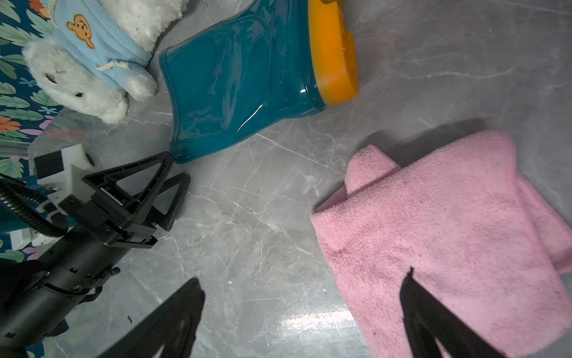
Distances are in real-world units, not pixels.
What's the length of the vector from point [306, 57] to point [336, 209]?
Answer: about 0.133 m
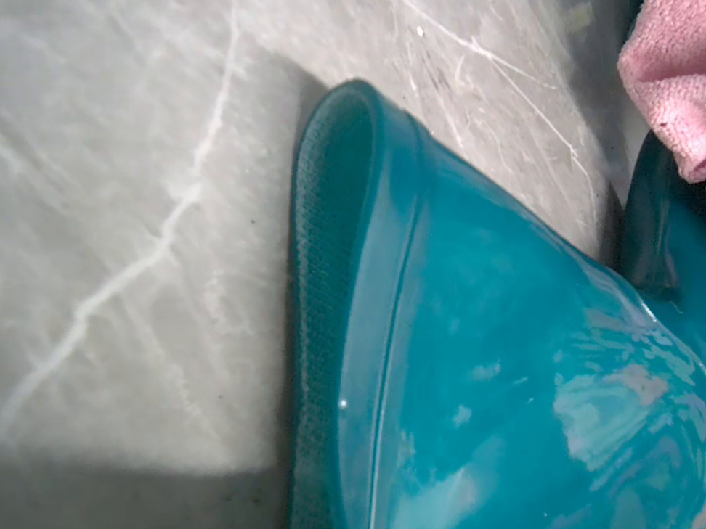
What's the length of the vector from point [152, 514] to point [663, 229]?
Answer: about 0.259 m
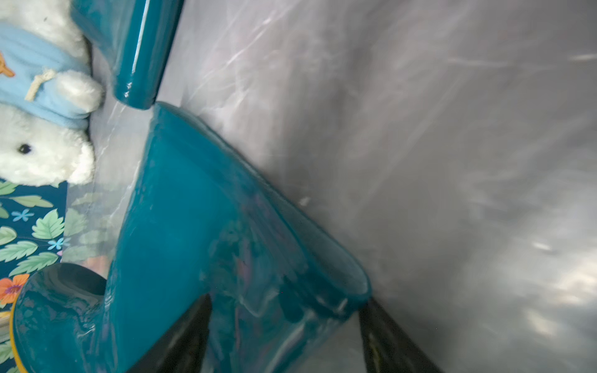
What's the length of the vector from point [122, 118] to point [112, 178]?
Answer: about 0.078 m
